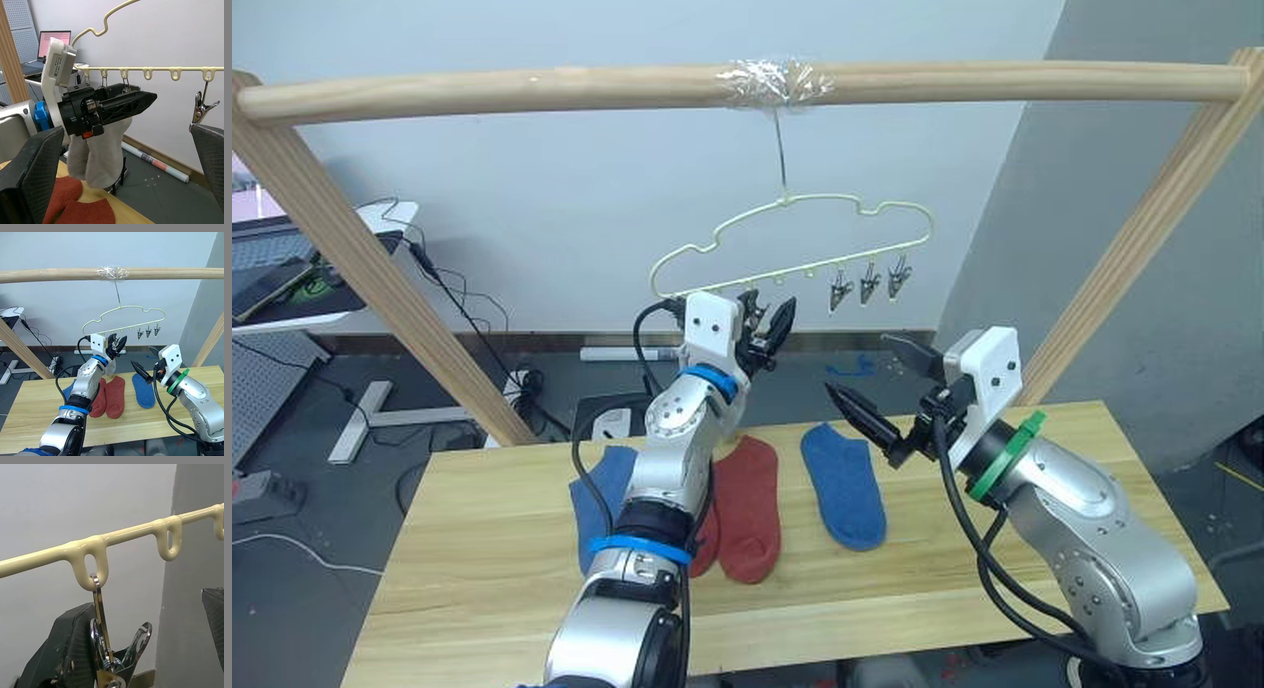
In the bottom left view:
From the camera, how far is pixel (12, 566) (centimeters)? 8.6
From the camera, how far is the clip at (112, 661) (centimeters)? 8.9
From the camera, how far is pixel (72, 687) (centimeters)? 6.7
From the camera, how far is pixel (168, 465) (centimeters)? 84.1
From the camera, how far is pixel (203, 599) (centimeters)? 10.7
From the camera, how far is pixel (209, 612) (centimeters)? 9.9
